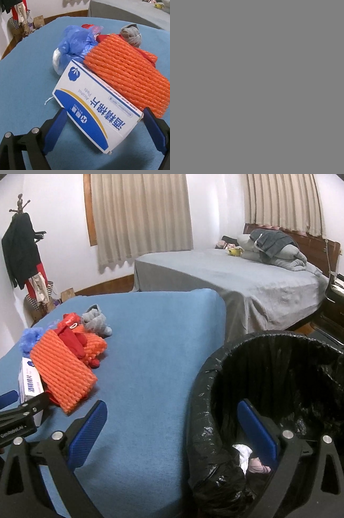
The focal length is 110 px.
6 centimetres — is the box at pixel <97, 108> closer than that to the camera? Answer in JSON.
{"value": false}
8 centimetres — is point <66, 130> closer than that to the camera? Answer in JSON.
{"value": false}
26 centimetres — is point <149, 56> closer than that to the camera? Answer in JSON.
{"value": true}
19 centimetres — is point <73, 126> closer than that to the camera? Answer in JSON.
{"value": true}
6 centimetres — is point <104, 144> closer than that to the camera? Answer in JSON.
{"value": false}
